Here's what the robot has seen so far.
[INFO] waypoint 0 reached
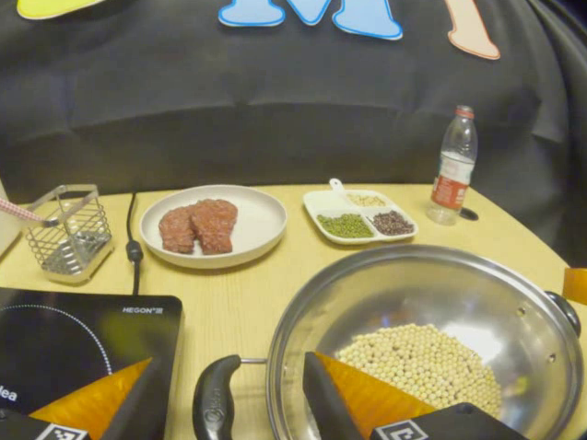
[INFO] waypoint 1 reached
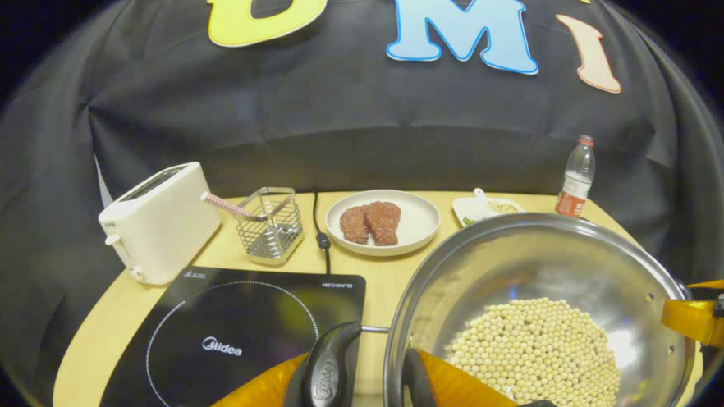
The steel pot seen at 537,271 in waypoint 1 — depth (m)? 0.216 m.
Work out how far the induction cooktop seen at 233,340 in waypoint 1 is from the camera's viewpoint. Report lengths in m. 0.214 m.
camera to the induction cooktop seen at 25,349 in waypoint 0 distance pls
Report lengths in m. 0.141 m.
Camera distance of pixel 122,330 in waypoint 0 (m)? 0.189 m.
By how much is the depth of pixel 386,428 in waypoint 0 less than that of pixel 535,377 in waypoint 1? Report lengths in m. 0.062 m.
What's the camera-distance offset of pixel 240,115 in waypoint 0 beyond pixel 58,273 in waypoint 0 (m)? 0.228 m.
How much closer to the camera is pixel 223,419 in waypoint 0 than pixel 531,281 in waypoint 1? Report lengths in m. 0.105 m.
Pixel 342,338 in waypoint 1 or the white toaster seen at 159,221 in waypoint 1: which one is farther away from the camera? The white toaster seen at 159,221 in waypoint 1.
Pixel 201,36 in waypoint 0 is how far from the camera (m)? 0.408 m.
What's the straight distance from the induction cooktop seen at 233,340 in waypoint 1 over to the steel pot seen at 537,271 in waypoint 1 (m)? 0.328 m.
